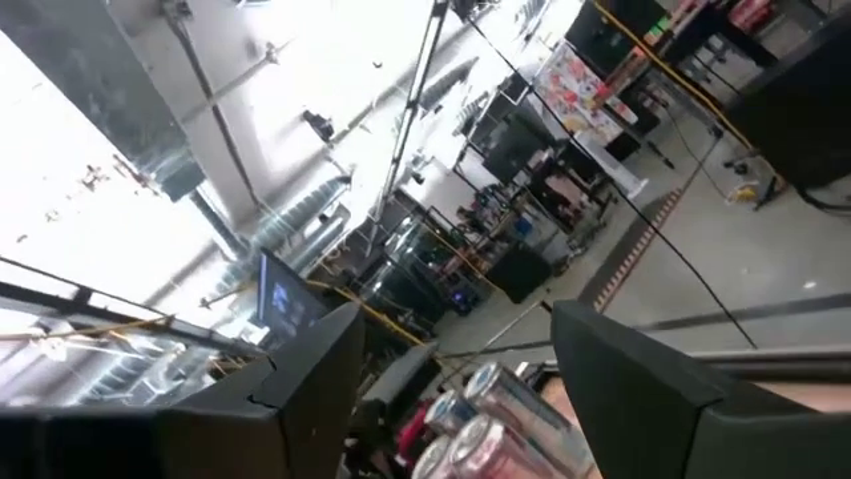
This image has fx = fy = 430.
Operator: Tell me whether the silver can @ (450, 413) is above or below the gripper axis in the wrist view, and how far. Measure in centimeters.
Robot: Down 29.3 cm.
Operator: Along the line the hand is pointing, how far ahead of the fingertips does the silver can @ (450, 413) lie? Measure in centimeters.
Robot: ~28.8 cm.
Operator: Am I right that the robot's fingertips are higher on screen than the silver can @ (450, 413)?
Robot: Yes.
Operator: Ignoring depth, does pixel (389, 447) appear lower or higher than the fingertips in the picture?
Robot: Lower.
